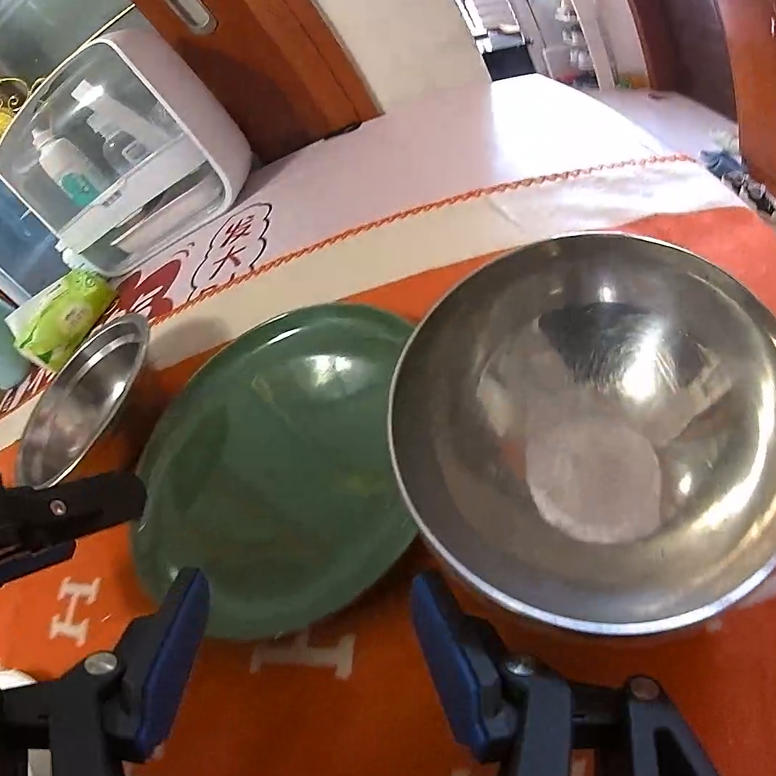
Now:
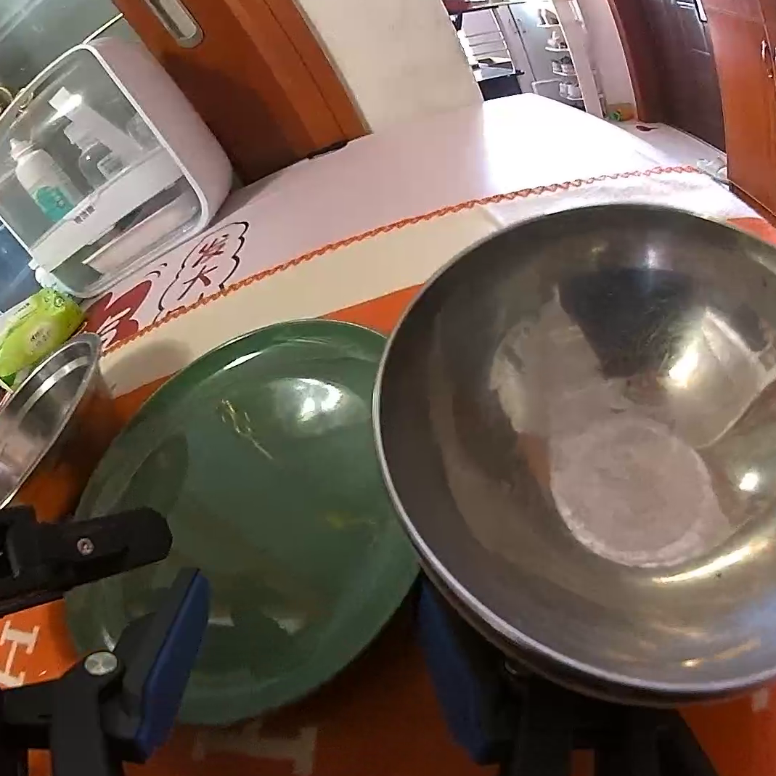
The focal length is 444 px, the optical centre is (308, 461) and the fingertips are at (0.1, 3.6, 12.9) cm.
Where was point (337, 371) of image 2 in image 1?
[355, 347]
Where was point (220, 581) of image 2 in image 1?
[255, 531]
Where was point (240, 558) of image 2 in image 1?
[271, 511]
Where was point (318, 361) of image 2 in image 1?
[339, 339]
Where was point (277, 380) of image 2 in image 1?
[302, 356]
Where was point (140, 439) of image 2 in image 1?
[185, 410]
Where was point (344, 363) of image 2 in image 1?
[361, 341]
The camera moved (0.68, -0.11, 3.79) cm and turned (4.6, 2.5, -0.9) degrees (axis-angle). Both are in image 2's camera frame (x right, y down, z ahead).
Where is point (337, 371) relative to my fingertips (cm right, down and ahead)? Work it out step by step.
In image 1: (355, 347)
Lens distortion: too large to triangulate
Depth by eye ≈ 18.0 cm
Right of the camera = (x - centre x) * depth / focal length = (337 - 308) * 18.0 / 444 = 1.2 cm
Down from the camera = (y - centre y) * depth / focal length = (371 - 461) * 18.0 / 444 = -3.6 cm
Offset = (right, down, depth) - fingertips = (1.2, -3.6, 18.0) - (0.1, 3.6, 12.9) = (1.1, -7.2, 5.1) cm
Would the fingertips close on that exact spot? no
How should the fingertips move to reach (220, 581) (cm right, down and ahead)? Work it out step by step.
In image 1: (255, 531)
Lens distortion: too large to triangulate
Depth by eye ≈ 15.7 cm
Right of the camera ≈ -3.3 cm
Down from the camera ≈ 4.4 cm
Offset = (right, down, depth) - fingertips = (-3.3, 4.4, 15.7) - (0.1, 3.6, 12.9) = (-3.4, 0.8, 2.8) cm
Would the fingertips close on that exact spot? no
